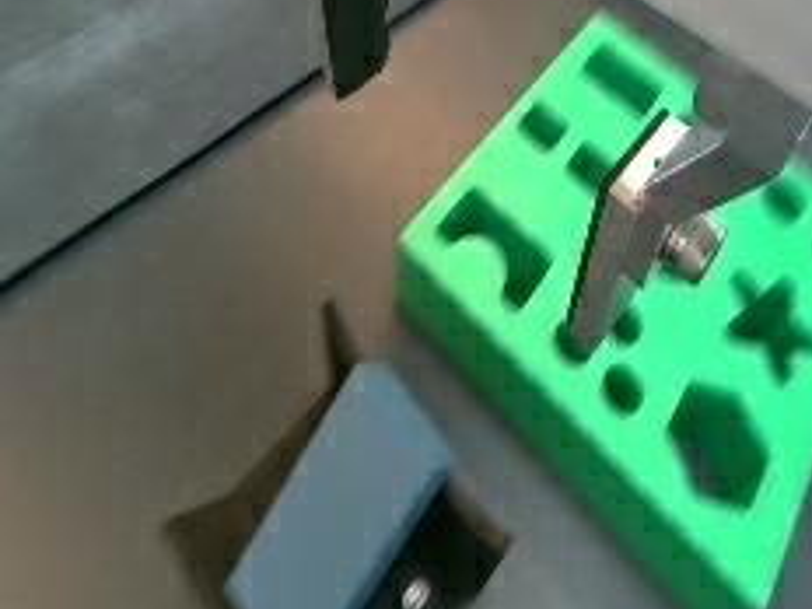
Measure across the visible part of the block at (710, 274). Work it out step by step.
True span ≈ 24.0 cm
Opposite edges: (549, 458), (805, 166)
Span in the image = √((805 − 549)² + (458 − 166)²) = 388 px
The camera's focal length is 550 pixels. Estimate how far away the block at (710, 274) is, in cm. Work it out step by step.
Depth = focal length × true span ÷ span in the image = 550 × 24.0 ÷ 388 = 34.0 cm
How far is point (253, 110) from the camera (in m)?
0.40
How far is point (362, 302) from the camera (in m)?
0.35
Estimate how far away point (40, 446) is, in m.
0.29
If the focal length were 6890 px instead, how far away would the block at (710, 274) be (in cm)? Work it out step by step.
Depth = focal length × true span ÷ span in the image = 6890 × 24.0 ÷ 388 = 426.2 cm
